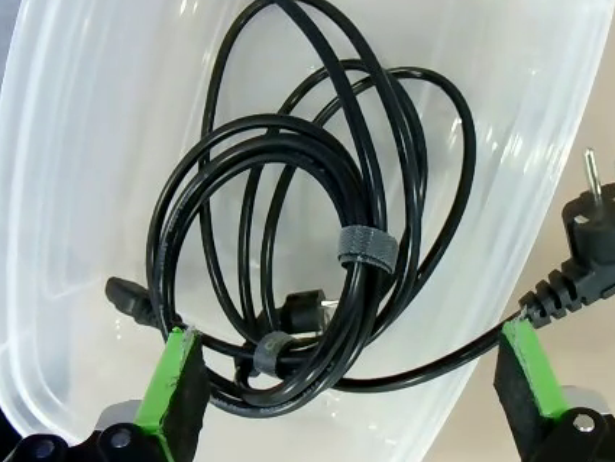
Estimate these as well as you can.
For this image, determine the depth of point (x=407, y=22). [centimetres] Round it. Tell me briefly. -> Maybe 25 centimeters.
Less than 10 centimeters between the lens and point (x=563, y=61)? Yes or no? -> no
For this image, determine the depth of point (x=262, y=49). [centimetres] Round it. Answer in a sentence. -> Point (x=262, y=49) sits about 27 centimeters away.
From this vantage point, how far off is point (x=110, y=186), in centimetres? Round it. Tell me briefly. -> Maybe 28 centimeters.
Okay, point (x=569, y=235) versus point (x=44, y=52): which one's closer to the camera? Tell me briefly. -> Point (x=569, y=235), by the look of it.
How long would a straight line from point (x=110, y=186) to point (x=569, y=235) be, in centimetres? Round it. Tell me briefly. -> Close to 24 centimeters.
Could you work out the distance between point (x=240, y=83) and point (x=262, y=49), in centimetres? Round it. Tell me briefly. -> 2 centimeters
In this picture, how far from the camera is point (x=240, y=83), in centimetres? Round it. Answer in a sentence. -> It's 27 centimeters away.
